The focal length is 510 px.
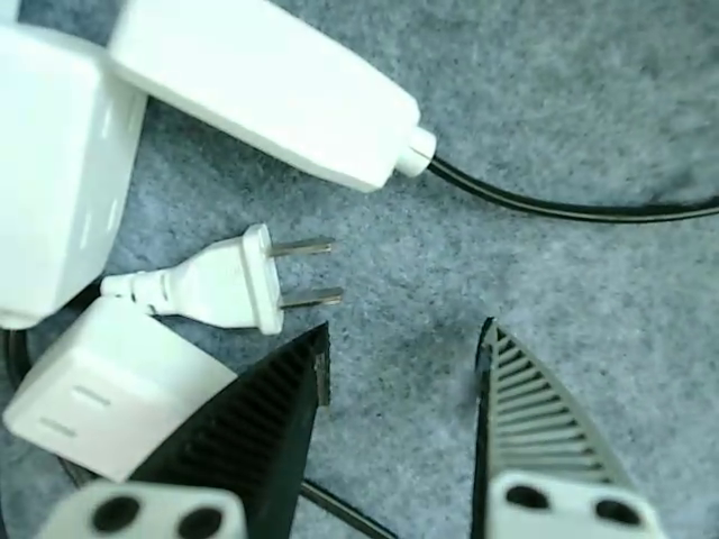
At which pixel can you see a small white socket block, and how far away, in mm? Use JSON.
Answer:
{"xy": [96, 387], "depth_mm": 112}

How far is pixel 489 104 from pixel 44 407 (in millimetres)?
125

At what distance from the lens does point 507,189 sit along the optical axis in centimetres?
13.1

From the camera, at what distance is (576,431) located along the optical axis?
9.1cm

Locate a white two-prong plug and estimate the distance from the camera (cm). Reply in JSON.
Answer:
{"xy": [214, 286], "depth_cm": 12.4}

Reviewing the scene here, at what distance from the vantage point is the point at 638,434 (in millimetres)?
156

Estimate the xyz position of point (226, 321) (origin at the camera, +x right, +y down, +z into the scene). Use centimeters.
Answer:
(-3.3, 1.2, 12.6)

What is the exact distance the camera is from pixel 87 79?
0.306 feet

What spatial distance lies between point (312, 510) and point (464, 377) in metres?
0.06

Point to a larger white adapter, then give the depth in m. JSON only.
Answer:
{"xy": [270, 96], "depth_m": 0.092}

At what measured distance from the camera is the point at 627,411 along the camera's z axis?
0.503ft

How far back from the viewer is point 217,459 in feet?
0.29

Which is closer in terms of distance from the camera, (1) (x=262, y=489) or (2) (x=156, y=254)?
(1) (x=262, y=489)

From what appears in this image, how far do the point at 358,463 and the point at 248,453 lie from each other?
0.07 metres

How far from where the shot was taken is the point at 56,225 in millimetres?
100

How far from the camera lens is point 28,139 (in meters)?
0.10

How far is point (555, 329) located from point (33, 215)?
130 mm

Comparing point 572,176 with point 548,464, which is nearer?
point 548,464

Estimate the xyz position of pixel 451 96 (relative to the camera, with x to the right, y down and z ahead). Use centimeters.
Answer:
(2.2, -4.3, 12.5)

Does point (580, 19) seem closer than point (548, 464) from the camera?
No
